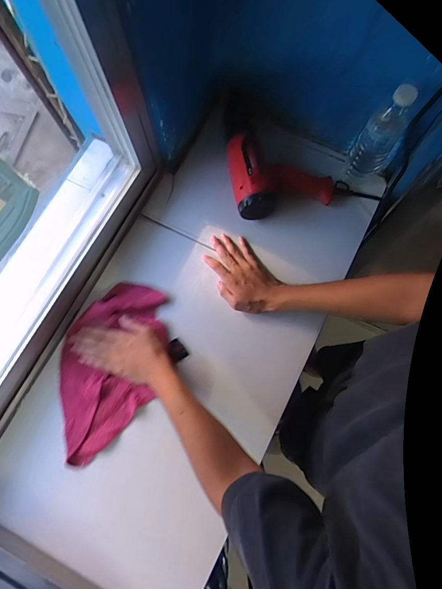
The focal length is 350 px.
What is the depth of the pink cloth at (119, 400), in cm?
61.2
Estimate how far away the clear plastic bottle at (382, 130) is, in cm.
60.8
